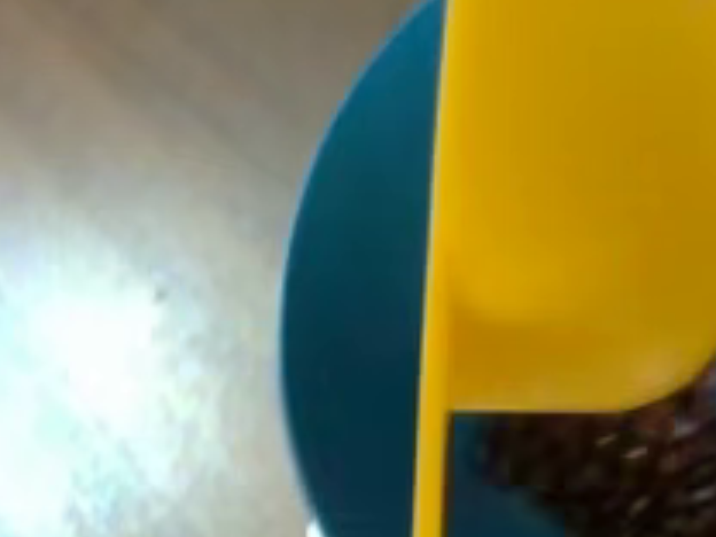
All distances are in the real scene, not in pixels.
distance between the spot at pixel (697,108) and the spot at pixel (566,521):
0.180 m
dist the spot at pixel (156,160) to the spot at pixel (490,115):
0.341 m
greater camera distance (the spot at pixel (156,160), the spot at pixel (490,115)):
The spot at pixel (156,160)
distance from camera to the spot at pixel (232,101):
0.417 m
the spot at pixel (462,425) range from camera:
0.284 m
